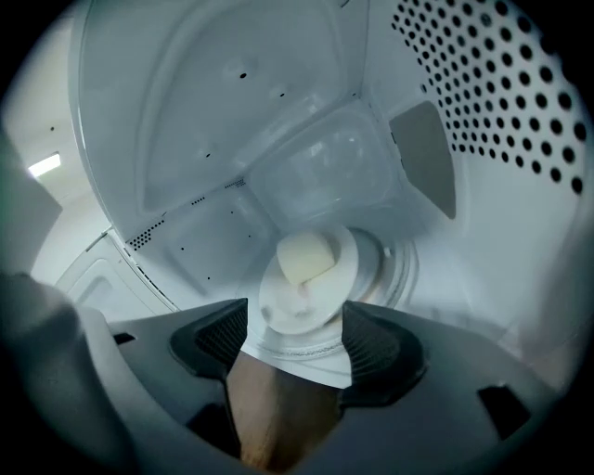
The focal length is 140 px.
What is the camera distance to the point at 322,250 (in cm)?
14.7

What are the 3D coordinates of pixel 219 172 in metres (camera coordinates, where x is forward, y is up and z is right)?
(0.208, 0.105, -0.128)

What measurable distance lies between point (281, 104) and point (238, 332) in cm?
24.0

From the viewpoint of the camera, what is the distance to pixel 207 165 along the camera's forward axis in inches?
6.59

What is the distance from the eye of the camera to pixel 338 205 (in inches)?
10.71

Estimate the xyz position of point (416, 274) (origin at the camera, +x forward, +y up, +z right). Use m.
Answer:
(0.101, -0.035, 0.108)

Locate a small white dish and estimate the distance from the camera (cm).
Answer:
(303, 288), 14.8 cm

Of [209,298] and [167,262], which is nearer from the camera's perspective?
[167,262]

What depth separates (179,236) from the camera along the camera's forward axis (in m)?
0.179

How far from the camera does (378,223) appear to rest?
18.0 centimetres

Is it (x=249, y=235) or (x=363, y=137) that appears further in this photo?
(x=249, y=235)

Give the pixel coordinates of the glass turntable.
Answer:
[394, 270]

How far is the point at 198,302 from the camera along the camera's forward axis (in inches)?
6.78

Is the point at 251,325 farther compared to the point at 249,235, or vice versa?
the point at 249,235

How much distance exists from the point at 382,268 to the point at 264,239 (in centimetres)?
26.0

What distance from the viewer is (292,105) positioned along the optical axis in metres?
0.150

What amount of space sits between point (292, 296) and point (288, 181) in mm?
227

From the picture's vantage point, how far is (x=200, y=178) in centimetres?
17.8

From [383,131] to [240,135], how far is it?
0.620 ft
